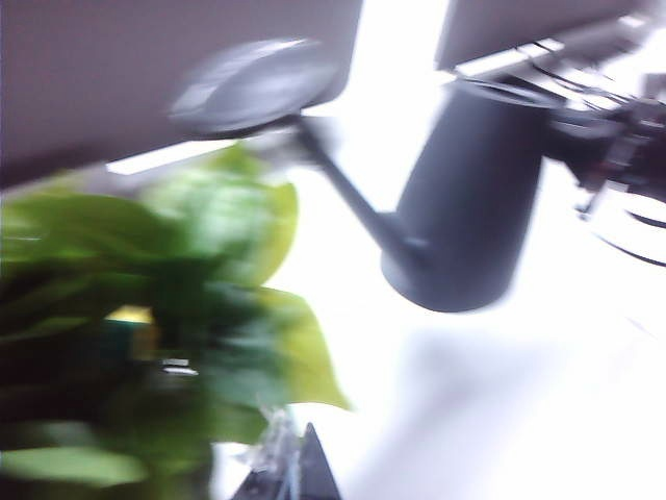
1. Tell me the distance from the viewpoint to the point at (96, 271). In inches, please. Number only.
7.5
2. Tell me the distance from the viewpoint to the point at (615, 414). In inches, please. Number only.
17.9
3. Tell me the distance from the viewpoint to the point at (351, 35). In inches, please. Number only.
29.1
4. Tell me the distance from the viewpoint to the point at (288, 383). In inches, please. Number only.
7.7
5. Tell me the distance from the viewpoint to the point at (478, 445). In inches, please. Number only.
16.5
